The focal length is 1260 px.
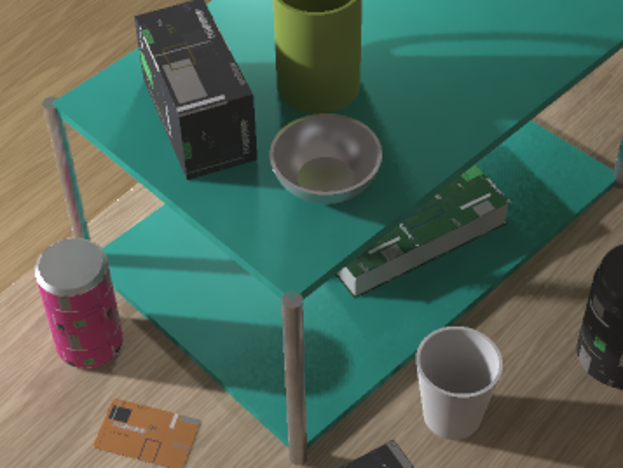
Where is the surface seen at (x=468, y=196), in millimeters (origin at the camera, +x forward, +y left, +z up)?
(1259, -153, 37)

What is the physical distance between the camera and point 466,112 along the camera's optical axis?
3.512 feet

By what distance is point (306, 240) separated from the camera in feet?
3.226

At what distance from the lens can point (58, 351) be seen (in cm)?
118.0

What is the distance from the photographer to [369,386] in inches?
45.57

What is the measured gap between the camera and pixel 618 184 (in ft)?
4.327

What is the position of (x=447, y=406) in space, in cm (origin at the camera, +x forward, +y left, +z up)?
(108.1, -11.3, -14.4)

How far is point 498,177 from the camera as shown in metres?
1.320

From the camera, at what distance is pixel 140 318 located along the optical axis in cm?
122.1

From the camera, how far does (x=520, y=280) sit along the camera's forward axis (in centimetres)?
124.8

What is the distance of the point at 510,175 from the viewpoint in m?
1.321

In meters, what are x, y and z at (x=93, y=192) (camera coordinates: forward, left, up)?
(2.313, 0.406, 0.076)
